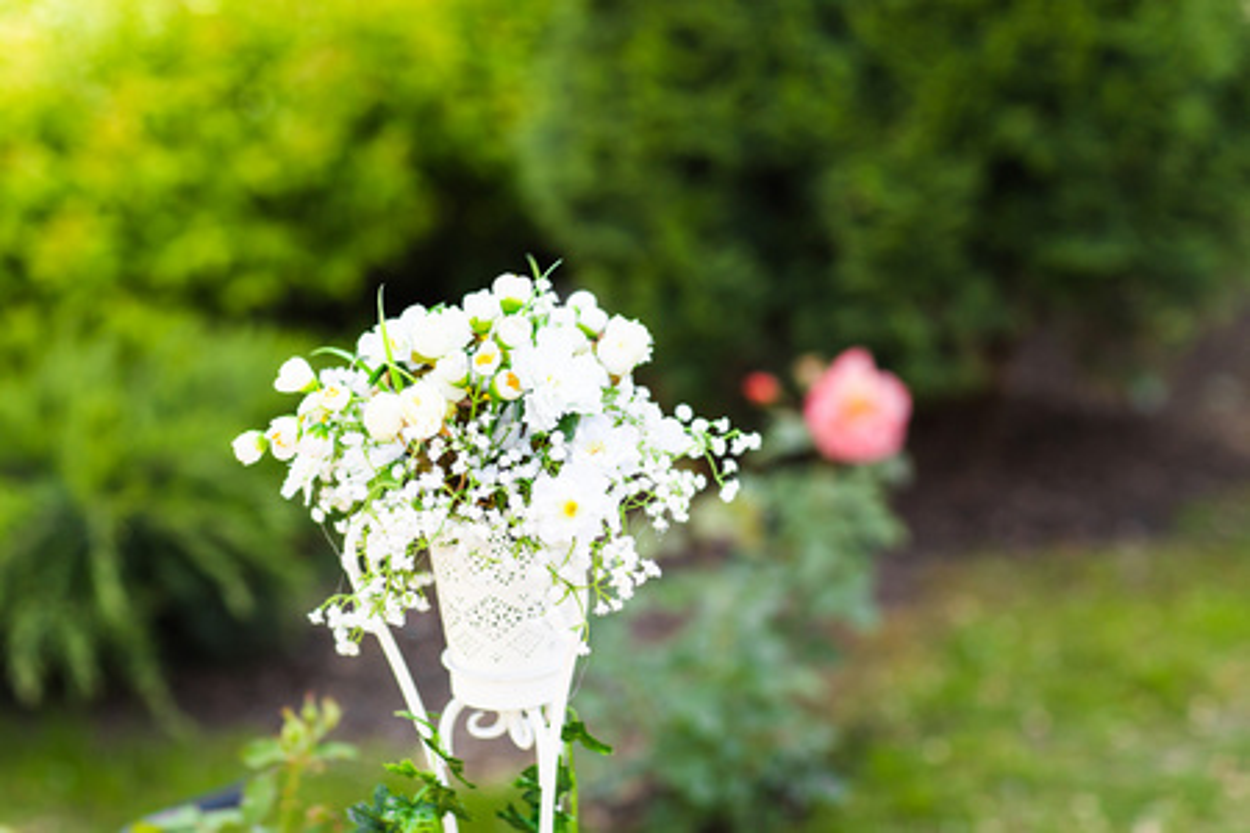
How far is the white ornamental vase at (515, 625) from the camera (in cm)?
130.3
